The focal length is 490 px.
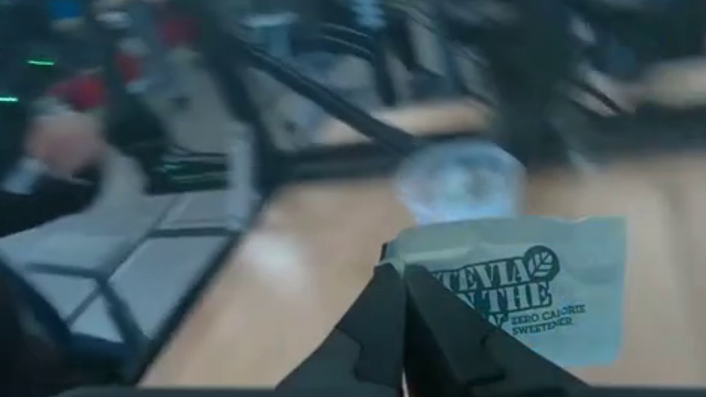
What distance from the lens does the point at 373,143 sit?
71.8 centimetres

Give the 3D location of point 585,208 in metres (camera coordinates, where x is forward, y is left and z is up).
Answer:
(0.494, -0.233, -0.010)

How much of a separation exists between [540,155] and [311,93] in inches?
11.81

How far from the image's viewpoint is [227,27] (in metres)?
0.63

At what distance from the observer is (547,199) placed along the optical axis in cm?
52.3

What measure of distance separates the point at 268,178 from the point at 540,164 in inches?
15.09

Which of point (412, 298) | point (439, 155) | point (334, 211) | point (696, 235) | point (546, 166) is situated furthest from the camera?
point (334, 211)

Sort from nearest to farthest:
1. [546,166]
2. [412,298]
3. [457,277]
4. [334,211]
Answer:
[412,298]
[457,277]
[546,166]
[334,211]

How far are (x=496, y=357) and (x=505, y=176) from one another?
0.41 m

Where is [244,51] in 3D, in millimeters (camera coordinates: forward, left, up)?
(647, 142, 191)

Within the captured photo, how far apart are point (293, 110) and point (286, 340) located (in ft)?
1.15

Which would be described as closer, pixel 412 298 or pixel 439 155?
pixel 412 298

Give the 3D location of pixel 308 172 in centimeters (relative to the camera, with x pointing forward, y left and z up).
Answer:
(73.5, 6.6, 3.9)

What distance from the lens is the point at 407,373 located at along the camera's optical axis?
86 mm

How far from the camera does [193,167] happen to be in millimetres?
877

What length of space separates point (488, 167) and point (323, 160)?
12.20 inches

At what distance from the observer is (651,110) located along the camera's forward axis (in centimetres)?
55.9

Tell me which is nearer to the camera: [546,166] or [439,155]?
[439,155]

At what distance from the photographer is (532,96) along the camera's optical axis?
21.69 inches

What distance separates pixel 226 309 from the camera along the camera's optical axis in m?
0.54

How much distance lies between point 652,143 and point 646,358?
284 millimetres

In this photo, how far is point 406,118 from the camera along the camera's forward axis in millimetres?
758
